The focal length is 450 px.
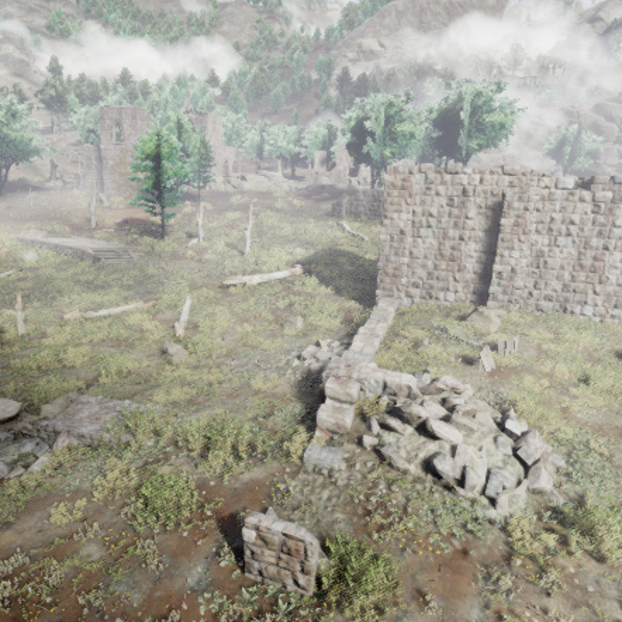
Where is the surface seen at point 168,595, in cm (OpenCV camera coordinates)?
(-247, 492, 771)

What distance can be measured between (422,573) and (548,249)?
51.3ft

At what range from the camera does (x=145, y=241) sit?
3922cm

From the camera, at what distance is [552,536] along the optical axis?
9.18 m

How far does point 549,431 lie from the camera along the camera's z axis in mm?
12387

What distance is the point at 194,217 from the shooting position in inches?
1854

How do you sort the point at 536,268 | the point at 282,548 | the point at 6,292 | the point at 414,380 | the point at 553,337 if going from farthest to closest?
the point at 6,292 → the point at 536,268 → the point at 553,337 → the point at 414,380 → the point at 282,548

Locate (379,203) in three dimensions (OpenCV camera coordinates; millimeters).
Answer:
(6275, -9906, 41607)

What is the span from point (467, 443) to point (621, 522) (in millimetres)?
3514

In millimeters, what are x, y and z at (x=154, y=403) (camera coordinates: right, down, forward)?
(-4753, 2792, 13576)

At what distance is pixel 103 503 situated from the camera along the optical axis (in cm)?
953

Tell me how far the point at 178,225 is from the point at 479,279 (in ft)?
105

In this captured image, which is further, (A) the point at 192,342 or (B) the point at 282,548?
(A) the point at 192,342

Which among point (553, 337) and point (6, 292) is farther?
point (6, 292)

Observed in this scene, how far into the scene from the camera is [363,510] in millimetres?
9468

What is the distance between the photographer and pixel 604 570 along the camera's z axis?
8.75 metres

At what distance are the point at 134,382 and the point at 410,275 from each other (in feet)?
42.6

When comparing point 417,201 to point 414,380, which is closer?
point 414,380

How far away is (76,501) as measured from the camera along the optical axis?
366 inches

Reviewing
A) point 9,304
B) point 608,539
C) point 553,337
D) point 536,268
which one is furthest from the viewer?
point 9,304

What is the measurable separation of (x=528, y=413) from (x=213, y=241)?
101 ft

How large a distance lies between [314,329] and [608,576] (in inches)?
514

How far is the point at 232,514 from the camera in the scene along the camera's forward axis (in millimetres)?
9239
